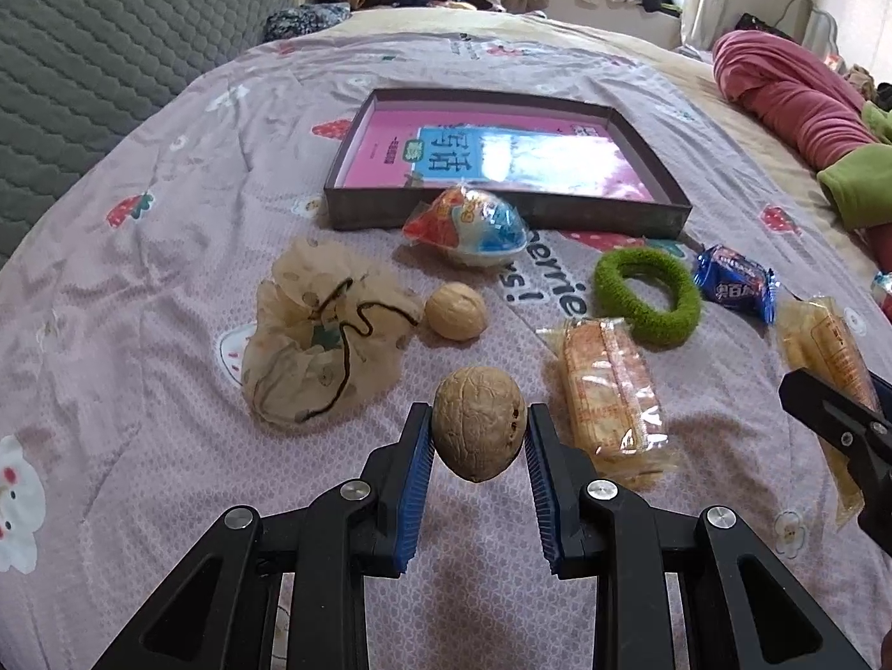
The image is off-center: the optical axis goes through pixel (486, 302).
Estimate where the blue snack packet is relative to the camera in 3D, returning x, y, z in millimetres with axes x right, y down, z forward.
[185, -22, 243]

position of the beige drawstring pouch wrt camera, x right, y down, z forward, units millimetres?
[-75, 9, 175]

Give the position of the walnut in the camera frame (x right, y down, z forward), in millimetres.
[-1, 31, 101]

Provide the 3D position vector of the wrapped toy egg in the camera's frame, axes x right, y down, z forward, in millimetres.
[-6, -52, 236]

